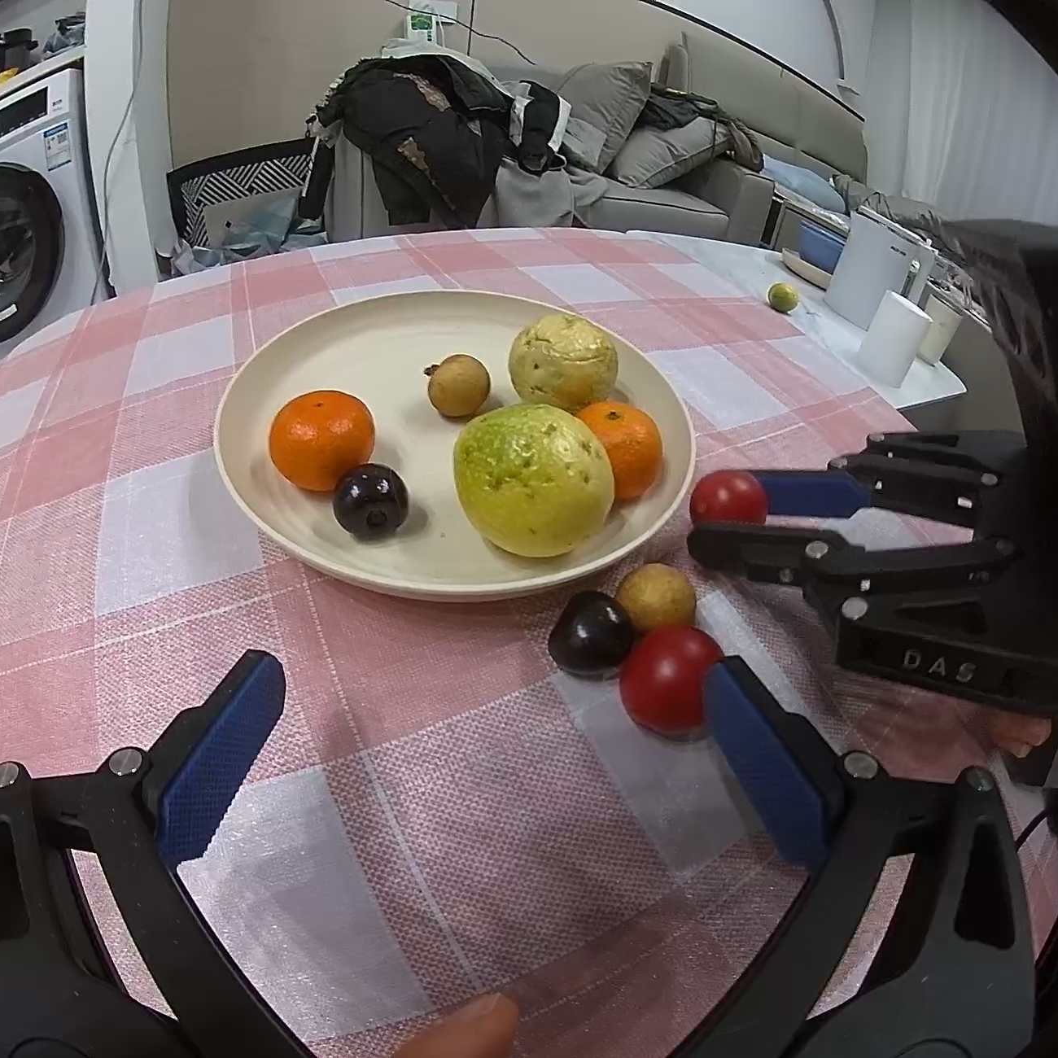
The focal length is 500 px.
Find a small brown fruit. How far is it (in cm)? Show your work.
Location: (457, 383)
Opposite edges: (429, 401), (488, 372)
Size in the image = √((488 − 429)² + (401 − 372)²) = 66 px
Actual size ≈ 2.8 cm
Depth = focal length × actual size ÷ size in the image = 500 × 2.8 ÷ 66 = 21.2 cm
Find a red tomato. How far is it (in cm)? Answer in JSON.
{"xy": [661, 677], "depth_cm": 12.3}
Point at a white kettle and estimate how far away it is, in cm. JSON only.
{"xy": [882, 259], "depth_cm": 59.6}
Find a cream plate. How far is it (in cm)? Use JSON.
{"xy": [372, 351], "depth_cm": 24.6}
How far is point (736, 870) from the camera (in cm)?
10.3
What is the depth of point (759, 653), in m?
0.155
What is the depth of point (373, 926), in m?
0.090
